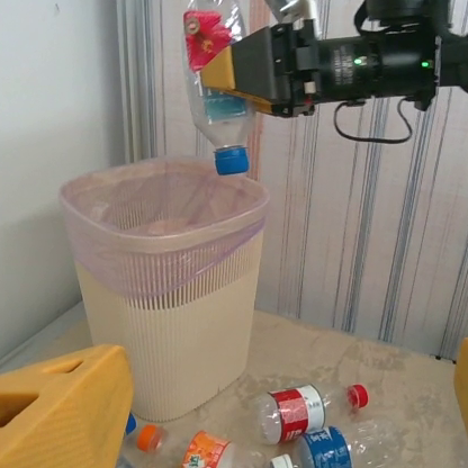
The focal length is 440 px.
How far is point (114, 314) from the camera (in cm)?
55.8
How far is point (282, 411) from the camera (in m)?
0.56
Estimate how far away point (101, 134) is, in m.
0.90
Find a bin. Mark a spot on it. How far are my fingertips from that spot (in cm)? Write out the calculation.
Where the fingertips would meet: pixel (289, 359), depth: about 9.4 cm
Bin: pixel (181, 276), depth: about 53.5 cm
Ahead = object depth - fingertip depth = 53.5 - 9.4 = 44.1 cm
Right of the fingertips: about -12.8 cm
Down from the fingertips: about 5.9 cm
Distance = sqrt(ahead^2 + right^2 + down^2) = sqrt(44.1^2 + (-12.8)^2 + 5.9^2) = 46.3 cm
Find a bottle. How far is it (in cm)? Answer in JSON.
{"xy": [291, 413], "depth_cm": 55.9}
